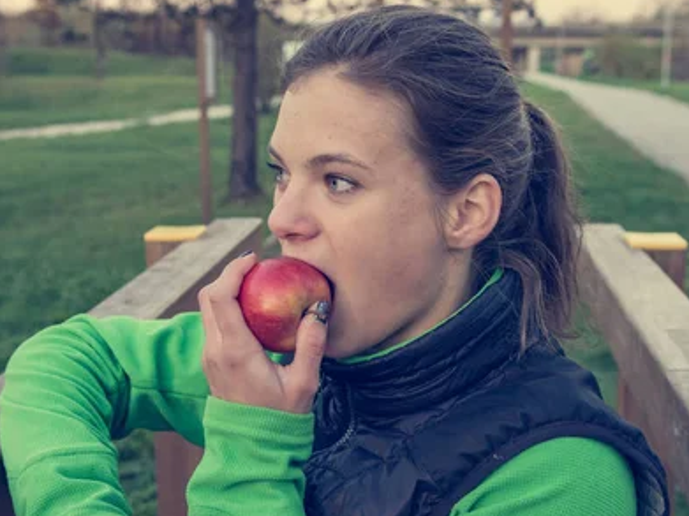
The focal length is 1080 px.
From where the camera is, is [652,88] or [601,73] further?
[601,73]

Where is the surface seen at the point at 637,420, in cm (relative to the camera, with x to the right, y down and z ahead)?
(78, 43, 288)

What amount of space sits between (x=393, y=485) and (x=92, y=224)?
922 cm

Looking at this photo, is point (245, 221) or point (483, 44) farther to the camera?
point (245, 221)

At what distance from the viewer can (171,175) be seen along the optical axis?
14.2 metres

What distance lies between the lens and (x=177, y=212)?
1092cm

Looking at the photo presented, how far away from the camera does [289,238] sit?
5.37 feet

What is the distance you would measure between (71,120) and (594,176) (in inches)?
618

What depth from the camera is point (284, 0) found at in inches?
441

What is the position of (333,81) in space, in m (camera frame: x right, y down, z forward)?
(-0.02, -0.27, 1.66)

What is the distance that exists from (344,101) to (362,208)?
0.56ft

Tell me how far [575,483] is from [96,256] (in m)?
7.63

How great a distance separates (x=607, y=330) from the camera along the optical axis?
278cm

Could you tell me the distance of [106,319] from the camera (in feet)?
6.60

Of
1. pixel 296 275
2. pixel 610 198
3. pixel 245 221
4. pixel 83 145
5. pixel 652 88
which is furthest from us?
pixel 652 88

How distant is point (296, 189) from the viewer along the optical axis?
1630 mm

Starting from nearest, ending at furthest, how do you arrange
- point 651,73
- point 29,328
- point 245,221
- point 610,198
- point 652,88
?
point 245,221 → point 29,328 → point 610,198 → point 652,88 → point 651,73

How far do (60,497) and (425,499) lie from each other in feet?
1.59

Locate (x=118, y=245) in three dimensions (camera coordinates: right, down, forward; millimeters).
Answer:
(-1907, -104, 9167)

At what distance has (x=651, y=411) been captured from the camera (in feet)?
6.85

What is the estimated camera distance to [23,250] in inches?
354

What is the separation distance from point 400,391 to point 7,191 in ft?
38.5

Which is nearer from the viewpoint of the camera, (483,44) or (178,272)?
(483,44)
